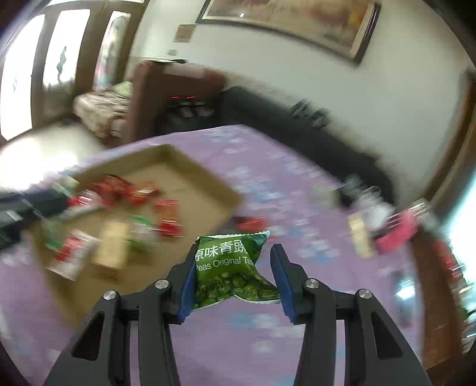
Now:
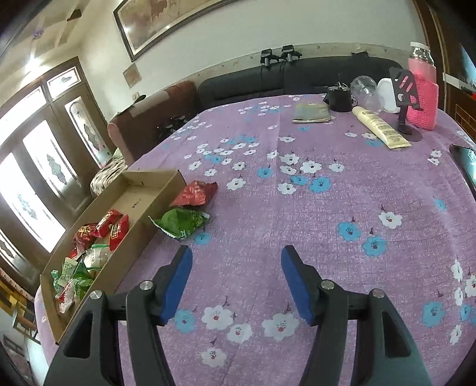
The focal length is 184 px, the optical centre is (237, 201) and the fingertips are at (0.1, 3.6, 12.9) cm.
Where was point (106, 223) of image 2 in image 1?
[146, 193]
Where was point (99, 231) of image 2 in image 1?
[138, 199]
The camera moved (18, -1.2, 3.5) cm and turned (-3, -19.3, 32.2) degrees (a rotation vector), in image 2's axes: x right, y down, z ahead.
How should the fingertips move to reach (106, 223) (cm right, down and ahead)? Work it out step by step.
Same point in image 1: (146, 193)
Lens distortion: too large to triangulate
Depth ~ 24.9 cm
Right of the camera ~ -22.1 cm
Down from the camera ~ 3.8 cm
From the fingertips = (right, down, depth) - fingertips = (-22.1, 3.8, 24.9) - (0.1, 3.6, 12.9) = (-22.2, 0.2, 12.0) cm
If I closed now, would that point be between the fingertips? no
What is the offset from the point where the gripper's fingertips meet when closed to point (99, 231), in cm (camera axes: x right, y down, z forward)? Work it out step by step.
Same point in image 1: (138, 199)
Lens distortion: too large to triangulate
Depth ~ 23.4 cm
Right of the camera ~ -22.4 cm
Down from the camera ~ 5.0 cm
From the fingertips = (right, down, depth) - fingertips = (-22.4, 5.0, 23.4) - (0.1, 3.6, 12.9) = (-22.5, 1.4, 10.5) cm
If I closed now, would that point be between the fingertips? no
